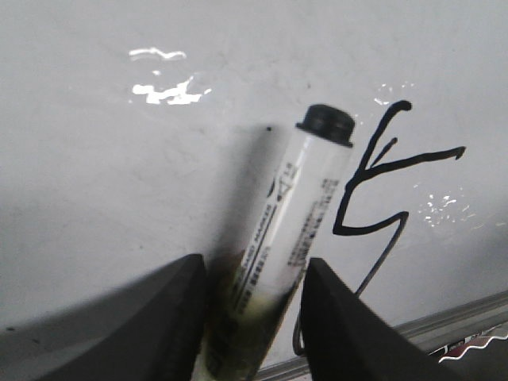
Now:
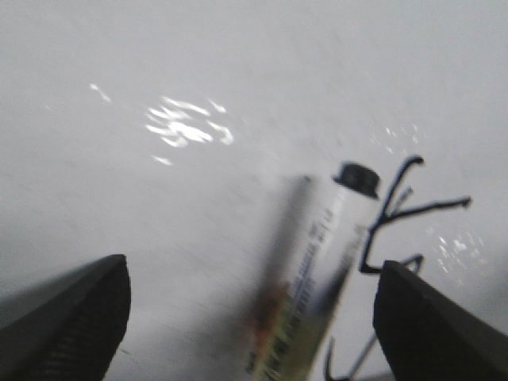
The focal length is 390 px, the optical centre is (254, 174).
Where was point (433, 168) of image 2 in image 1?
[423, 115]
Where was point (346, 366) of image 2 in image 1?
hidden
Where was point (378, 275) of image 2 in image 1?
[355, 237]
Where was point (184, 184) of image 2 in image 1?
[103, 137]
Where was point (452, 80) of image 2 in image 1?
[452, 0]
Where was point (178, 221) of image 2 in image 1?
[100, 183]
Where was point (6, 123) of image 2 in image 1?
out of view
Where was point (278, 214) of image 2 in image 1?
[232, 172]
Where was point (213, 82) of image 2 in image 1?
out of view
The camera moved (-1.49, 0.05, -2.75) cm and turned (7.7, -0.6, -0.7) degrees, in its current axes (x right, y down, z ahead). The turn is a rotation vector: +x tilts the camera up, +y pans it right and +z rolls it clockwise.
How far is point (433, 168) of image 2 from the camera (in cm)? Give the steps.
Same point in image 1: (423, 115)
Lens distortion: small
Without the rotation = (423, 115) rotated by (-7.7, 0.6, 0.7) degrees = (426, 170)
Disparity in x = 426 − 433 = -7 px, too small to triangulate
Depth by eye ≈ 17.6 cm
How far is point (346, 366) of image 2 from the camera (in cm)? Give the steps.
Same point in image 1: hidden, so can't triangulate
Depth by eye ≈ 18.9 cm
